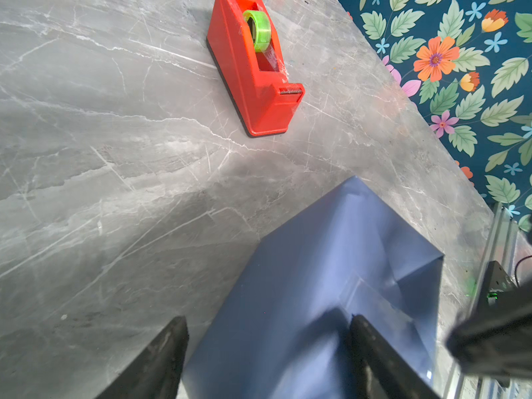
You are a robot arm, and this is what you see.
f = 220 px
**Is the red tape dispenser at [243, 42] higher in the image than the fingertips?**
yes

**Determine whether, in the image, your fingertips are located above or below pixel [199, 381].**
above

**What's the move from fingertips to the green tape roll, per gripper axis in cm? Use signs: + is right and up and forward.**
[-1.0, 14.6, 24.5]

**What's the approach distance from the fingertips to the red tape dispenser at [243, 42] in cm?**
23.4

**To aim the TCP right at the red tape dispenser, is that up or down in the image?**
up

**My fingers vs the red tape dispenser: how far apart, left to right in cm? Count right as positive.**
-2.5

